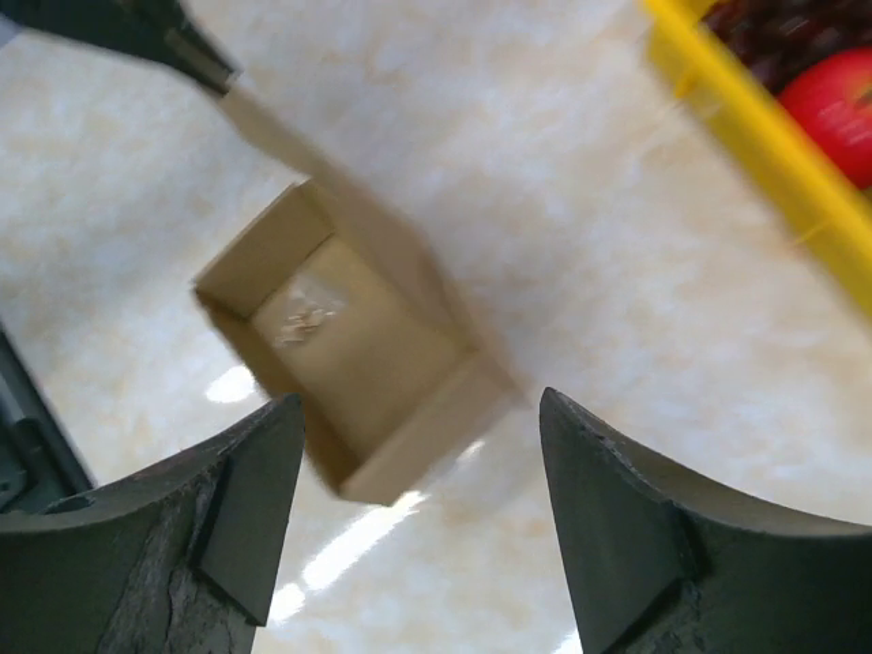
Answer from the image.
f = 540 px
teleop check: sideways distance from claw to the box near <329, 296>?
Left by 6.7cm.

Would moving the gripper 6cm in its pointing direction leave it still before the yellow tray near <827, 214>? Reply YES or NO.
YES.

What's the horizontal offset of the yellow tray from the tool tip in this view?
Right by 21.5cm.

Measured only along the gripper's pointing direction, how far away from the fingertips is the box near <329, 296>?
~16.6cm.

